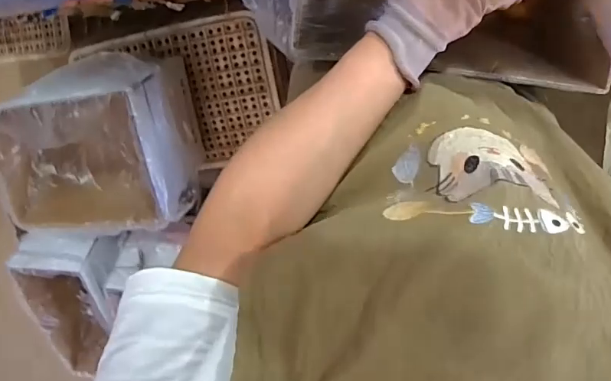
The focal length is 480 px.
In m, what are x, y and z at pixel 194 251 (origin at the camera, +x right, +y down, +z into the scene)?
(-0.075, 0.042, 0.313)

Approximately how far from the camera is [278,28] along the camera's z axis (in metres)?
0.550

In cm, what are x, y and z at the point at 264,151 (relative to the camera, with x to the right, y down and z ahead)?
(-3.1, -2.8, 35.0)

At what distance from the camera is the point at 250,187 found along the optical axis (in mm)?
344

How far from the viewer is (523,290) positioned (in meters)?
0.178

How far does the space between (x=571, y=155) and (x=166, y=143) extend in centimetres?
73.4

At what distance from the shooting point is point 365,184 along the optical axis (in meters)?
0.356

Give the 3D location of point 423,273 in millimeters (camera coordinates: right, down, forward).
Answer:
(49, 36, 196)

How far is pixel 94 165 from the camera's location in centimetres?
101.6

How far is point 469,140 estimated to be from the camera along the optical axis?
0.269m

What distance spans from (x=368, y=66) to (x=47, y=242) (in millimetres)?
996

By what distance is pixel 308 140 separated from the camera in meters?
0.352

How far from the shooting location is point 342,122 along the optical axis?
1.179ft

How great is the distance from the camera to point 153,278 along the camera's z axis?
0.880ft
